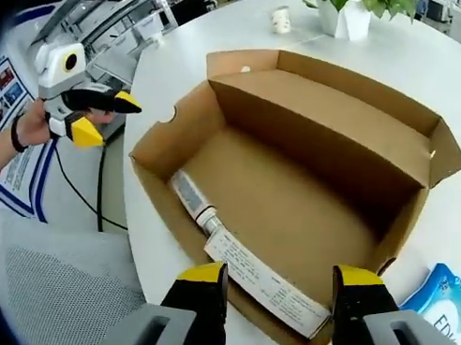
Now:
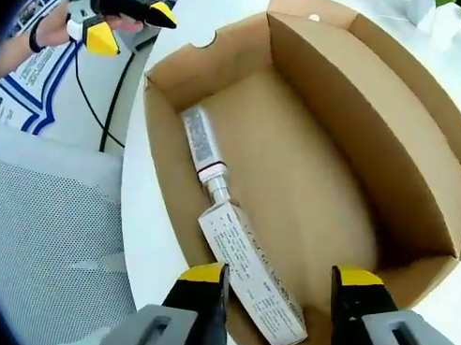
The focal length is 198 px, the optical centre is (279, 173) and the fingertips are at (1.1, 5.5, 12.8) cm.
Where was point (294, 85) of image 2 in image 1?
[251, 131]
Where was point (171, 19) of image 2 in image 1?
[136, 104]
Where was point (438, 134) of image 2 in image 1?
[382, 115]
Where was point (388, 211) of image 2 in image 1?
[357, 190]
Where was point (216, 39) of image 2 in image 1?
[177, 112]
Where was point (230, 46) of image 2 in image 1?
[190, 115]
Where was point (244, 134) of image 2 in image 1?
[223, 181]
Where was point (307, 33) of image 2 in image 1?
[245, 84]
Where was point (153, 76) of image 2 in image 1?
[136, 154]
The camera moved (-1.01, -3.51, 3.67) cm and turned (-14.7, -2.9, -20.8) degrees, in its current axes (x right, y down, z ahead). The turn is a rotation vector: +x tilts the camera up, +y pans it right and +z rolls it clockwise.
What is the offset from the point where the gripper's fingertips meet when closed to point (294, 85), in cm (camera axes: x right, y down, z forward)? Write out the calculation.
In image 1: (251, 131)
Lens distortion: too large to triangulate
Depth by eye: about 22.6 cm
Right of the camera: about 1.9 cm
Down from the camera: about -10.8 cm
From the fingertips = (right, down, depth) - fingertips = (1.9, -10.8, 22.6) - (1.1, 5.5, 12.8) = (0.8, -16.3, 9.8) cm
Is that point where the fingertips would close? no
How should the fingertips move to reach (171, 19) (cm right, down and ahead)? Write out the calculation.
In image 1: (136, 104)
Lens distortion: too large to triangulate
Depth by eye: about 14.5 cm
Right of the camera: about -11.9 cm
Down from the camera: about -17.2 cm
From the fingertips = (right, down, depth) - fingertips = (-11.9, -17.2, 14.5) - (1.1, 5.5, 12.8) = (-13.0, -22.7, 1.7) cm
Is that point where the fingertips would close? no
